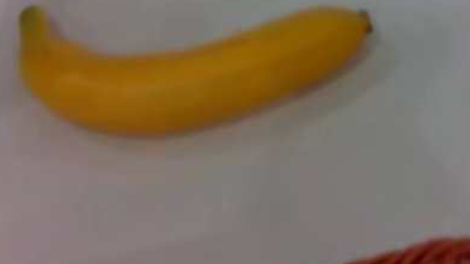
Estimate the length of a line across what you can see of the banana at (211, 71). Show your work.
Actual size ≈ 16.1 cm
Opposite edges: (19, 70), (336, 72)
Size in pixels = √((336 - 19)² + (72 - 70)²) = 317 px
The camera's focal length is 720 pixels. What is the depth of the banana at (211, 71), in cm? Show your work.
Distance = focal length × actual size / size in pixels = 720 × 16.1 / 317 = 36.6 cm
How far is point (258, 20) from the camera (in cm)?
41.2
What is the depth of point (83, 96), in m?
0.350
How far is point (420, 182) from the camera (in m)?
0.356
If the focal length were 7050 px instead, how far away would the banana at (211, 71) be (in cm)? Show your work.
Distance = focal length × actual size / size in pixels = 7050 × 16.1 / 317 = 358.1 cm
